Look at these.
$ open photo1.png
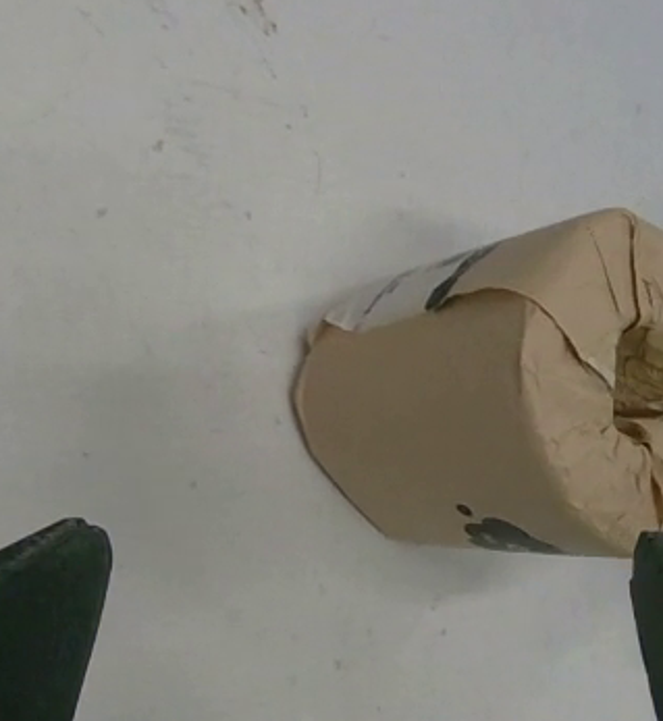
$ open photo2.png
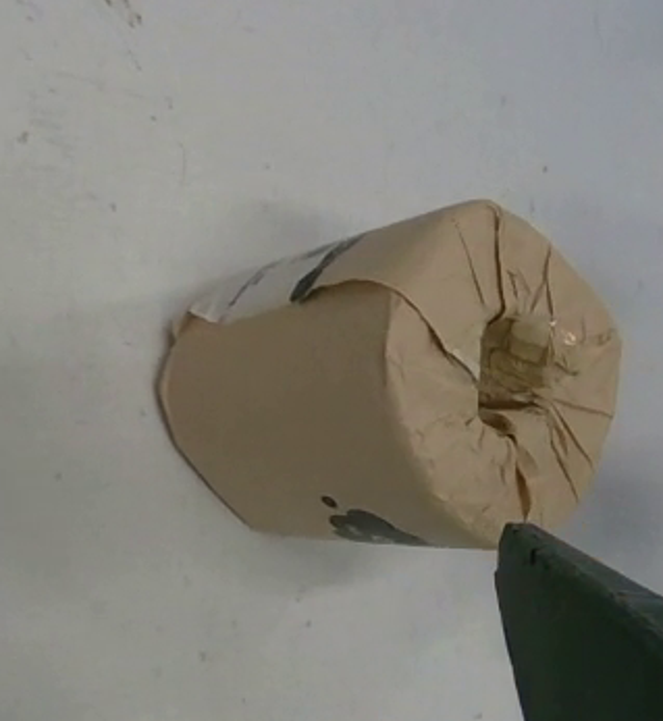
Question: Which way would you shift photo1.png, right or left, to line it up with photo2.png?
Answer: Left.

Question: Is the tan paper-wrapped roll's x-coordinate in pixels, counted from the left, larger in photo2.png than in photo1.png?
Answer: No.

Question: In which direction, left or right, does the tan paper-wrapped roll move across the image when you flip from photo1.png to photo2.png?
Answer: Left.

